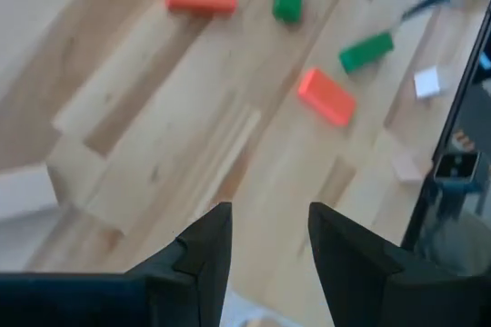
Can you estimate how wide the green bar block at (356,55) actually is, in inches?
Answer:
1.0 inches
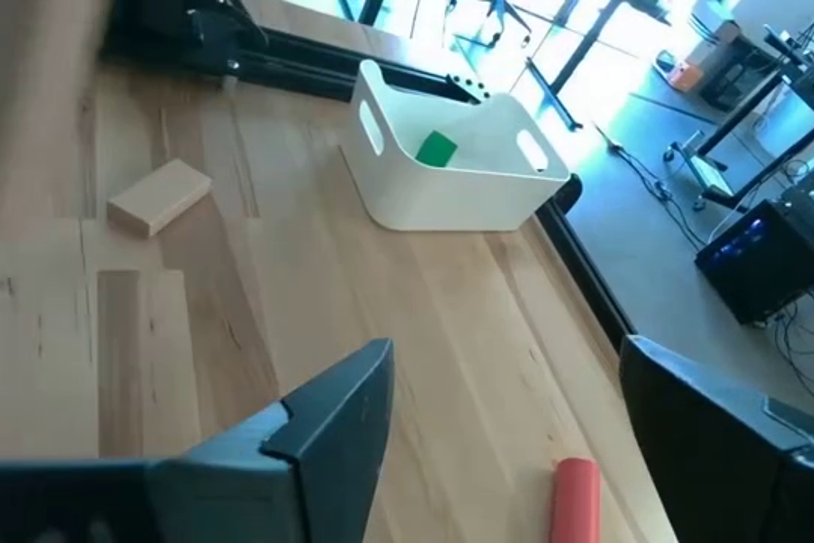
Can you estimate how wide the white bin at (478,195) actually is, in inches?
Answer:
8.2 inches
